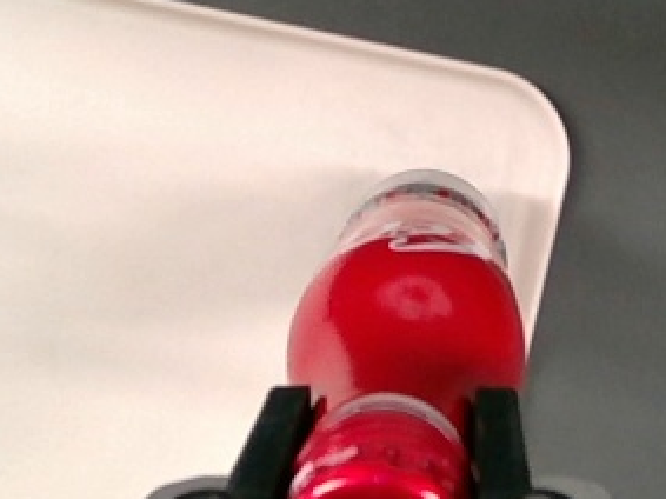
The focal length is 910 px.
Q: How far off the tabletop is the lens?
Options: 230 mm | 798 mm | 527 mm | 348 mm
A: 348 mm
